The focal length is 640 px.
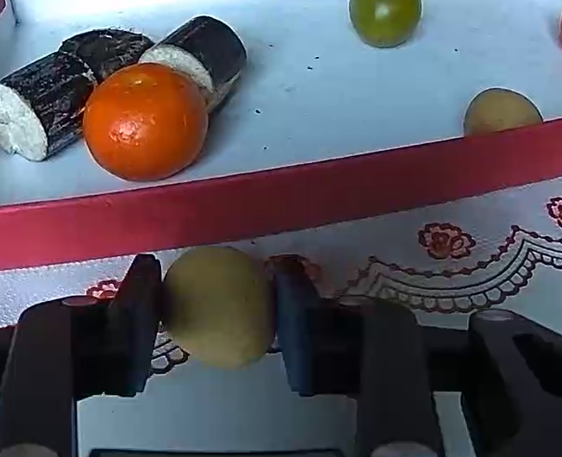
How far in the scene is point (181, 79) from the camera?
0.216 metres

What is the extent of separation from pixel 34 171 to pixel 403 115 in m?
0.146

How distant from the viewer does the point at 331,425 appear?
0.161 meters

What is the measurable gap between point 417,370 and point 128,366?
0.160 feet

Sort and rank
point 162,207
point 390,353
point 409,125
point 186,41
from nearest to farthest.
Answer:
point 390,353 → point 162,207 → point 186,41 → point 409,125

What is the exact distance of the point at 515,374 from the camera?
82mm

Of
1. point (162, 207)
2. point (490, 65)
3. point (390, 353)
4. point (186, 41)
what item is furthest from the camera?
point (490, 65)

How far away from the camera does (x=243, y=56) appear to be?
25.2cm

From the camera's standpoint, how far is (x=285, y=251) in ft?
0.664

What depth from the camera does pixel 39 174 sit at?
22.6 cm

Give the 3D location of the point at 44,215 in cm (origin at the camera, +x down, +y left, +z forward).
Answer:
(-0.3, 6.6, 17.3)

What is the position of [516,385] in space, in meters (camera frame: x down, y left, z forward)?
(0.021, -0.031, 0.080)

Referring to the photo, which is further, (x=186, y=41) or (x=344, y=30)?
(x=344, y=30)

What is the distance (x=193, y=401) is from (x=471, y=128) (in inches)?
5.38

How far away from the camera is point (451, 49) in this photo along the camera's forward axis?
297 mm

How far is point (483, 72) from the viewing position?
282 mm

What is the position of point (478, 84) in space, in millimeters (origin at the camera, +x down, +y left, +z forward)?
(-62, -90, 276)

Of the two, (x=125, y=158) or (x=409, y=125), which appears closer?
(x=125, y=158)

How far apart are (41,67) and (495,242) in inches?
6.68

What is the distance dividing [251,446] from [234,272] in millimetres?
46

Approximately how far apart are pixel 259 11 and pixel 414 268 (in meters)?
0.183

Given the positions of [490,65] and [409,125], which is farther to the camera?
[490,65]

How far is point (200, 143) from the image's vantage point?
0.731 feet
